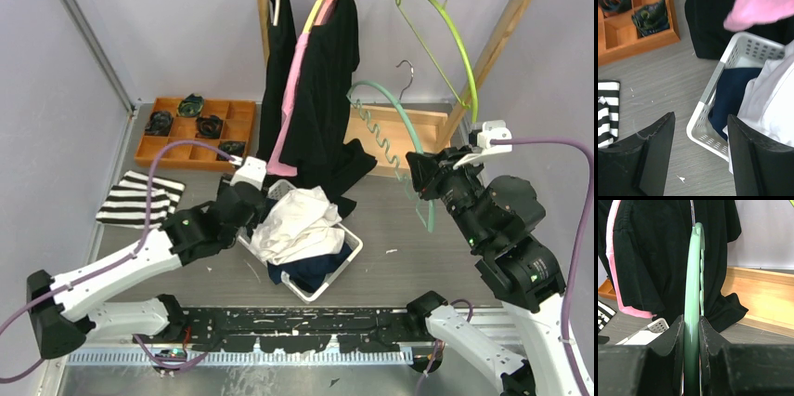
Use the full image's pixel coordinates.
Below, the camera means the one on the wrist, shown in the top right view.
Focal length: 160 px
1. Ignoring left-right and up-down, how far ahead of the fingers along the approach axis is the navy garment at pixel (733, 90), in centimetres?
Roughly 11.4 centimetres.
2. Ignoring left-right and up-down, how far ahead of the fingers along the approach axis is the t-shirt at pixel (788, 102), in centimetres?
Roughly 1.6 centimetres.
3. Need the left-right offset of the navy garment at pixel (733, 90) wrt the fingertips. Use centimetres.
Estimate: 5.7 centimetres right.
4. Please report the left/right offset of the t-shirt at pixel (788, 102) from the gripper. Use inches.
About 3.4 inches right, I think.
